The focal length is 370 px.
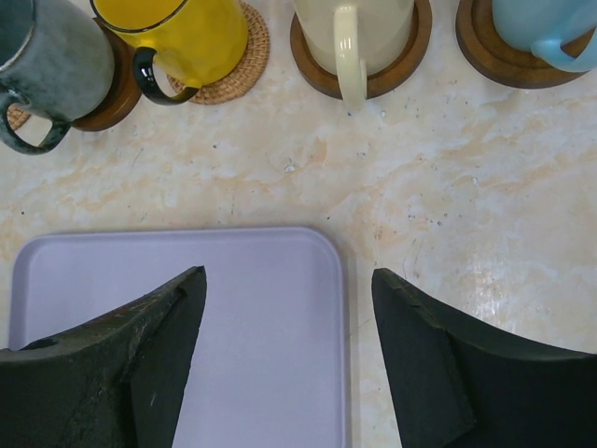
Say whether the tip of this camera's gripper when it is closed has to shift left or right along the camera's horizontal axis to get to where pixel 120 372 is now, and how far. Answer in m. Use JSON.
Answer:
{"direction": "left", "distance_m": 0.035}

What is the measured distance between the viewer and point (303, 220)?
0.946 feet

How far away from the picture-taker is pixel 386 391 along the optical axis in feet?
0.85

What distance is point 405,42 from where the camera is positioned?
10.64 inches

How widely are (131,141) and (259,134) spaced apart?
0.412ft

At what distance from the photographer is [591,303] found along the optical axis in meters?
0.24

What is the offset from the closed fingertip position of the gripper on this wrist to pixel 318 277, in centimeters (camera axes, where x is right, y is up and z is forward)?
(1.9, -1.8, 12.8)

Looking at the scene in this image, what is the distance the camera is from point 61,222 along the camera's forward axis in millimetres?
344

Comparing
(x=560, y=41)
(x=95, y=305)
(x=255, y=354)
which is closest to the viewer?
(x=560, y=41)

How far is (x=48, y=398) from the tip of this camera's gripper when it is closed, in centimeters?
10.0

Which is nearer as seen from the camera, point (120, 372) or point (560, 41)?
point (120, 372)

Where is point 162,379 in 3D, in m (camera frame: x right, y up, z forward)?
(-0.038, -0.043, 0.103)

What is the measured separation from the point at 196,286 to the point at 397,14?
20.7cm

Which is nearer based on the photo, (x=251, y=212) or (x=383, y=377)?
(x=383, y=377)

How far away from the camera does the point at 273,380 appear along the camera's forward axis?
278mm

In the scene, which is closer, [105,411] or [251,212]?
[105,411]

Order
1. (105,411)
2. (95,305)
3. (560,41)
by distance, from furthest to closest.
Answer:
(95,305)
(560,41)
(105,411)

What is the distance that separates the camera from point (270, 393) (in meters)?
0.28

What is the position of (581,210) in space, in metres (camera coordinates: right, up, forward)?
(0.190, 0.011, 0.243)

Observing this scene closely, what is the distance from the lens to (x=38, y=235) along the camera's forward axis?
13.38 inches

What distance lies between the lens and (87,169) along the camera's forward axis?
0.34m

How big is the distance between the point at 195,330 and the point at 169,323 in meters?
0.03

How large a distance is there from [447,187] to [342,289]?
0.350ft

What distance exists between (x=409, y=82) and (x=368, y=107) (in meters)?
0.04

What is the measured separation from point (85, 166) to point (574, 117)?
1.327 feet

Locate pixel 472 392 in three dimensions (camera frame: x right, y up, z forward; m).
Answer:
(0.034, -0.032, 0.070)

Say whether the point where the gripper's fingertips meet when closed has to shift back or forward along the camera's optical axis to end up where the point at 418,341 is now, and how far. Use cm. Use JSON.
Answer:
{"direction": "back", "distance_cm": 5.0}
